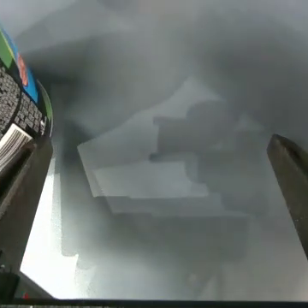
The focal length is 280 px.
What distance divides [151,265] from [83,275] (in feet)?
0.11

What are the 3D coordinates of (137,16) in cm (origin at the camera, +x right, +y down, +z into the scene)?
(-1.0, -8.1, 16.6)

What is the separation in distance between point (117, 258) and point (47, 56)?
0.12 metres

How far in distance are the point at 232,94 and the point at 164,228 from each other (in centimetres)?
8.6

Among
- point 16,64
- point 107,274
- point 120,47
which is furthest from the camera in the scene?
point 120,47

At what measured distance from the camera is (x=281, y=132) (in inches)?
6.60

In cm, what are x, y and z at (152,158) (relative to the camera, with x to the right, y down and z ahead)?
(-0.1, 0.3, 15.2)

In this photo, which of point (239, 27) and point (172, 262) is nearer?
point (172, 262)

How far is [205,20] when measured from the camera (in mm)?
173

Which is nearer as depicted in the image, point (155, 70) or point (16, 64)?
point (16, 64)

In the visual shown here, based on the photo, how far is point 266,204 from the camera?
158mm

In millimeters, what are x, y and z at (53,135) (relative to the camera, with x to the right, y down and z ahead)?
(-52, -9, 144)

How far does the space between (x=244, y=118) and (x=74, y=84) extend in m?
0.10

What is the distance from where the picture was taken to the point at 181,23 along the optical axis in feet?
0.56

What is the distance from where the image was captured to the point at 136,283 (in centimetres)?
13.9

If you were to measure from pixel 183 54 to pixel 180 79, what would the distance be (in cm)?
1.6

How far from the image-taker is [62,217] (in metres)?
0.14

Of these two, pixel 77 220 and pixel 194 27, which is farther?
pixel 194 27

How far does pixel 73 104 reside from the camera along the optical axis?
0.15m

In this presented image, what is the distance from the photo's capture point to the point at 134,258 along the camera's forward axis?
14.1 centimetres

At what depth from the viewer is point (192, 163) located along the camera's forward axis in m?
0.15

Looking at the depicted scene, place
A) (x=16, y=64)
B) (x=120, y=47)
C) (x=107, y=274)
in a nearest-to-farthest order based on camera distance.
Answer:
(x=16, y=64) → (x=107, y=274) → (x=120, y=47)

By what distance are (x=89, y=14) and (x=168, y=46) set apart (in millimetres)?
50
